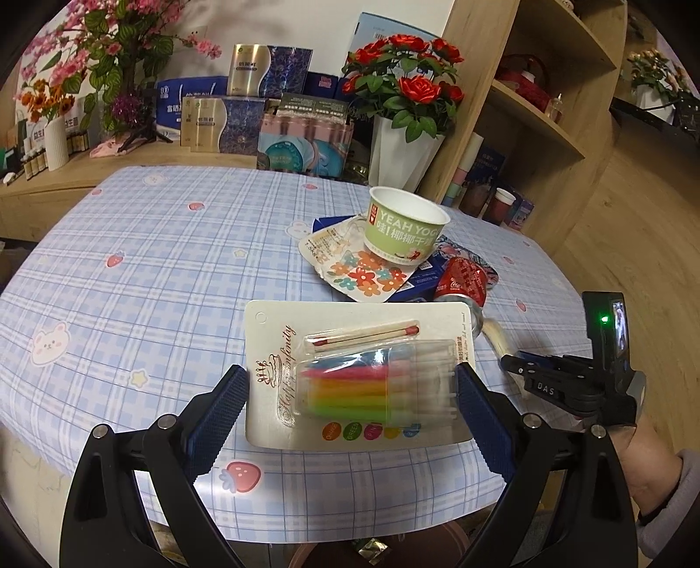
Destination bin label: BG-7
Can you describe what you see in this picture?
Your gripper is at a packet of colorful candles on a table with a blue checked cloth, with a cup, a red can and wrappers behind it, vases of flowers and boxes at the back, and another gripper held by a person on the right.

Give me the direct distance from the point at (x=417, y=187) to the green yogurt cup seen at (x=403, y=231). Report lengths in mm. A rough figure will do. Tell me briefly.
About 527 millimeters apart.

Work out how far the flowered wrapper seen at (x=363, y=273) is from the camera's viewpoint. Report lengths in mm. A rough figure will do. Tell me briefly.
Around 273 millimeters.

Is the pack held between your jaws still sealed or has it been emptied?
Still sealed, with contents inside

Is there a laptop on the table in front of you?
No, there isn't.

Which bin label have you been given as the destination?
BG-7

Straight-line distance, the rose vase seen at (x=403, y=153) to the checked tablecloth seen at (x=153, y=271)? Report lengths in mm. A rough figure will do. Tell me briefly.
Looks like 538 millimeters.

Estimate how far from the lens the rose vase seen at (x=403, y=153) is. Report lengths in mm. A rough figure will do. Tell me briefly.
The rose vase seen at (x=403, y=153) sits about 544 millimeters away.

